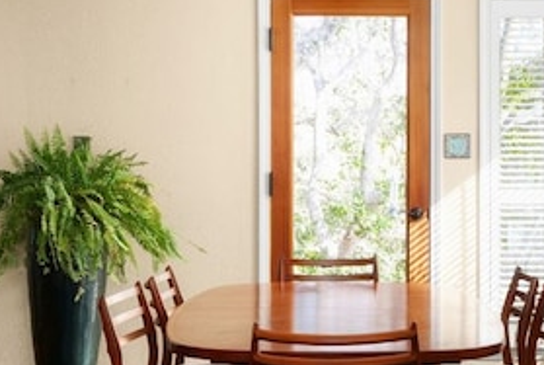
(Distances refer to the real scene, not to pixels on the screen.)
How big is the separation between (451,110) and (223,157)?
127 centimetres

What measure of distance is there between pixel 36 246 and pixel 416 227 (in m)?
1.98

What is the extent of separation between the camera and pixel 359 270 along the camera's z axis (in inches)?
224

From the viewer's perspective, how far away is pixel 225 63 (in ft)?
18.3

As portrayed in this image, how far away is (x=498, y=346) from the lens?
2.86 m

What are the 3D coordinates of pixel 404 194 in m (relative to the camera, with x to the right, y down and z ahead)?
(0.73, 0.06, 5.55)

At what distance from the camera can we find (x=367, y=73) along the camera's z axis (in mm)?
5540

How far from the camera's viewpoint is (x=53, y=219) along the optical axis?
4866 mm

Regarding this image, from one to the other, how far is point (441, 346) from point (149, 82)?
10.3 feet

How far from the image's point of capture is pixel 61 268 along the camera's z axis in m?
5.06

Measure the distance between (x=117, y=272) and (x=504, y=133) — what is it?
2179 millimetres

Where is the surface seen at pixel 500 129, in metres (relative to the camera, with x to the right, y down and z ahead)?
(1.24, -0.29, 5.48)

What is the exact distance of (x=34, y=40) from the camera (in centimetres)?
559

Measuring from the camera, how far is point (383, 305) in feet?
12.1

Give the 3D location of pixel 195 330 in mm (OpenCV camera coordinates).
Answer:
(-229, 451, 3141)

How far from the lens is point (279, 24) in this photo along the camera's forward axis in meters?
5.53

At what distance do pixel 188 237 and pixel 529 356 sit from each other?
2.60 meters

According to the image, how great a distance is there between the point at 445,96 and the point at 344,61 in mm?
585
